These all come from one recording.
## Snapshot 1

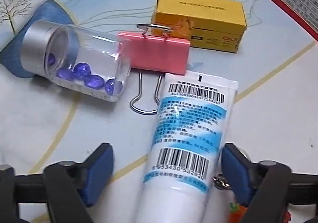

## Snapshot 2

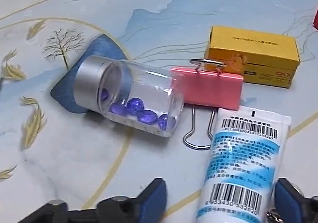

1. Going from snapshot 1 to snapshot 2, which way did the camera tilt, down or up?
up
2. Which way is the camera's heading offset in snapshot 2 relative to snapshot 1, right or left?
left
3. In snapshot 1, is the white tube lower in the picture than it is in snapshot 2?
no
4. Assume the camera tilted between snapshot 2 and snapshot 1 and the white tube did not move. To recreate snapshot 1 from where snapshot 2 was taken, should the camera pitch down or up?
down
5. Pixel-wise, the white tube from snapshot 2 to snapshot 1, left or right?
left
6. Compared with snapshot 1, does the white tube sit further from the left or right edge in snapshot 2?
left
